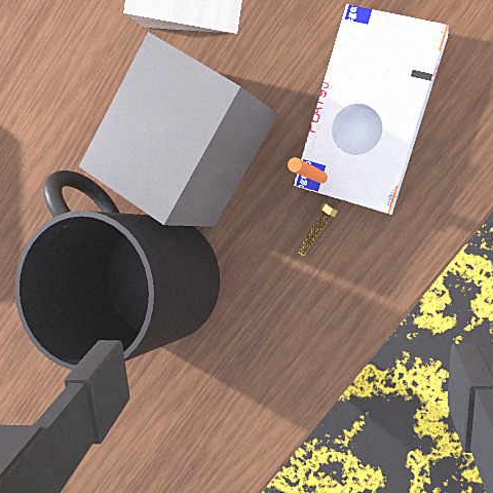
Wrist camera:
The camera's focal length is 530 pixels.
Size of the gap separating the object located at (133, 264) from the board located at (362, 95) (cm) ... 7.3
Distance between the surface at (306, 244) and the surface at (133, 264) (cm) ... 12.5
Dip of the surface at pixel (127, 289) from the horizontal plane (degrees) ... 0
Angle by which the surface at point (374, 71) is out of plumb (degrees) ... 90
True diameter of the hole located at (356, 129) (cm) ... 3.0
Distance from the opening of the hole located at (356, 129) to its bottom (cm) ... 1.2
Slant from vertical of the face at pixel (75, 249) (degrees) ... 0
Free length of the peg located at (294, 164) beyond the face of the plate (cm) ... 6.0
